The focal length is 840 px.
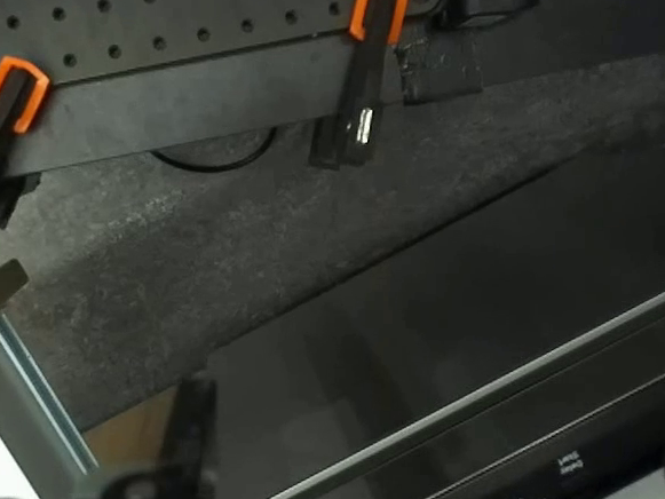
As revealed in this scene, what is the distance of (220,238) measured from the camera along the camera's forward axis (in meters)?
1.252

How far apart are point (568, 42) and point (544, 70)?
0.071 feet

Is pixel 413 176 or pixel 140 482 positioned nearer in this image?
pixel 140 482

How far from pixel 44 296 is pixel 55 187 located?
16.5cm

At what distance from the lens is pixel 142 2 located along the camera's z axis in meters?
0.474

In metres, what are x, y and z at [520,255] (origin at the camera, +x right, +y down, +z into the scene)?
(0.185, 0.007, 0.850)

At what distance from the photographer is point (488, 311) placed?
0.737 metres

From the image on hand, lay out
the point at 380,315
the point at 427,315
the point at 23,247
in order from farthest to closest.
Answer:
the point at 23,247
the point at 380,315
the point at 427,315

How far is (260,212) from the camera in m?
1.256

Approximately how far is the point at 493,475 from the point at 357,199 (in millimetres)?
830

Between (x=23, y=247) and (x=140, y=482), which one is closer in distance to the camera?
(x=140, y=482)

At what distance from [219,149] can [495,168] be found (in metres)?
0.418

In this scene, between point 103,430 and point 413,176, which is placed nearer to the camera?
point 103,430

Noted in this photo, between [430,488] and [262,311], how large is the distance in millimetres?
812

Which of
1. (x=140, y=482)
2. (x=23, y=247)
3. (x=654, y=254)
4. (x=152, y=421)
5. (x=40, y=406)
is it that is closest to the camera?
(x=140, y=482)

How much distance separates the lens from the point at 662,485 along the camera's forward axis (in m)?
0.444

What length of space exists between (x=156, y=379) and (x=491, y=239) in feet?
1.915

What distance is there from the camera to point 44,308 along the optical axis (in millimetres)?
1224

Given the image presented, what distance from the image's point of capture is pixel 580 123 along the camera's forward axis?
131.1cm

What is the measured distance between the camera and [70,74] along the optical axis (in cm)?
47.0

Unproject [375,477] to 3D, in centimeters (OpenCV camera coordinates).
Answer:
(2.7, 14.5, 52.8)

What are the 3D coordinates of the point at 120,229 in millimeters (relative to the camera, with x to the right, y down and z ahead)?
(-313, -29, 1226)

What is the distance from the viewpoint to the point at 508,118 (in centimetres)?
129.4
